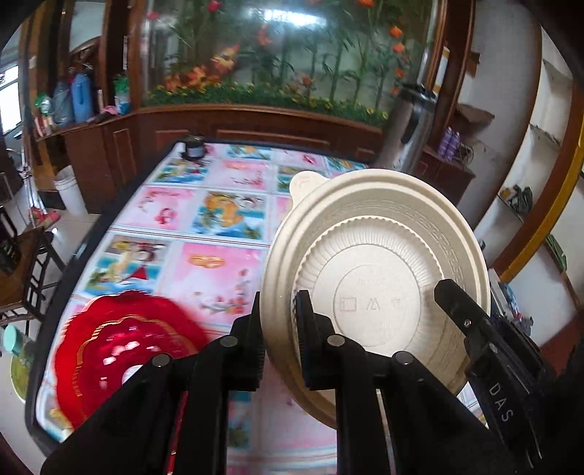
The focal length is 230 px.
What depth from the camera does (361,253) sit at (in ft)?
0.491

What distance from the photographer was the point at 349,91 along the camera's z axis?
1.118 meters

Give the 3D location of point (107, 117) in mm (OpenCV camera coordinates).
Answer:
(-1084, -764, 932)

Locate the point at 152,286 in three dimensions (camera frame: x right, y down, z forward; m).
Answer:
(-0.178, 0.065, 0.273)

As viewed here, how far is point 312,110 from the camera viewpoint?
1157mm

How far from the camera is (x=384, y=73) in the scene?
1.005 m

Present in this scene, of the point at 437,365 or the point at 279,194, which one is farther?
the point at 279,194

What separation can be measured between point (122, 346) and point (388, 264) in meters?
0.268

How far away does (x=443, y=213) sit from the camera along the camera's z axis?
0.397ft

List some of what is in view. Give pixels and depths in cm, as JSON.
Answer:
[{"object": "tan plate", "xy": [380, 278], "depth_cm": 14.6}, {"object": "table", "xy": [226, 219], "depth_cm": 38.8}]

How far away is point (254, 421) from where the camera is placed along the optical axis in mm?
177

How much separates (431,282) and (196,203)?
399 millimetres

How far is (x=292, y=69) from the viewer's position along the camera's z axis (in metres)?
1.025

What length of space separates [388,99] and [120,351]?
165.2 cm

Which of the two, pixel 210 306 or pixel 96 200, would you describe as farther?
pixel 96 200

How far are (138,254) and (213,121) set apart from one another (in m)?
1.104

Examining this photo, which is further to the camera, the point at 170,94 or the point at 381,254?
the point at 170,94

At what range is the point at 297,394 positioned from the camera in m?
0.089
